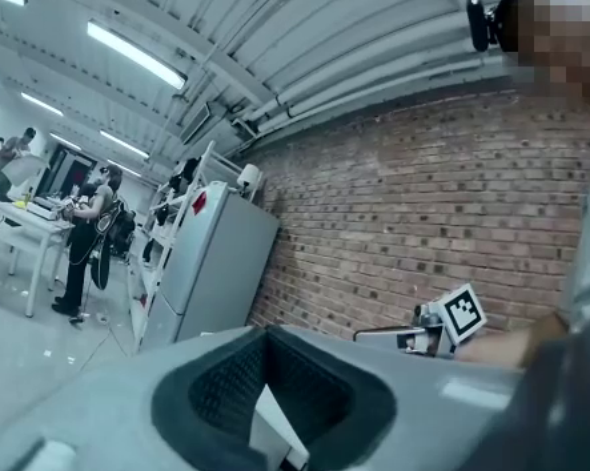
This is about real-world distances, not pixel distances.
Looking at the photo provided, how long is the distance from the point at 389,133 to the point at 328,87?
0.84m

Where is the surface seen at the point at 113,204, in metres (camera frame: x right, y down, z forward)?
(-1.688, -0.292, 1.426)

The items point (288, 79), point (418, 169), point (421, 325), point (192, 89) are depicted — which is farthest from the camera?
point (192, 89)

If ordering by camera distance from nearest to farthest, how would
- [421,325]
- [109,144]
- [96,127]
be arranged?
[421,325], [96,127], [109,144]

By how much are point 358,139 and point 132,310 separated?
108.25 inches

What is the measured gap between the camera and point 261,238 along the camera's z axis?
142.5 cm

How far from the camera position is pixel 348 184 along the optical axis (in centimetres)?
133.8

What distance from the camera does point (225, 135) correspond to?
2380 millimetres

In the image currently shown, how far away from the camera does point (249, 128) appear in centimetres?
209.0

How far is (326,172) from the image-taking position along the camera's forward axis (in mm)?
1505

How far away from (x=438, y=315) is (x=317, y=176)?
4.663 feet

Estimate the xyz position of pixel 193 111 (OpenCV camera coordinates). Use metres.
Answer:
(-1.472, -1.886, 2.467)

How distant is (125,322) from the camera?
5.406 feet

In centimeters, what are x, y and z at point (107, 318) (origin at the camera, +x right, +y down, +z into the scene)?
(-193.3, 90.8, 148.4)

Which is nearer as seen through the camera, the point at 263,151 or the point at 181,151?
the point at 263,151

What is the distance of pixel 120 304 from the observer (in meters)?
1.96

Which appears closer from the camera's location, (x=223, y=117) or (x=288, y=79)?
(x=288, y=79)

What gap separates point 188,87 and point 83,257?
2107 millimetres

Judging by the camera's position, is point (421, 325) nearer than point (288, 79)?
Yes

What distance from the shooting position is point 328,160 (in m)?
1.54

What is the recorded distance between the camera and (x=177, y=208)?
7.314 ft

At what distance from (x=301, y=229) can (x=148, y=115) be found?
3.30 m

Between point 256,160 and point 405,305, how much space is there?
2.17 metres
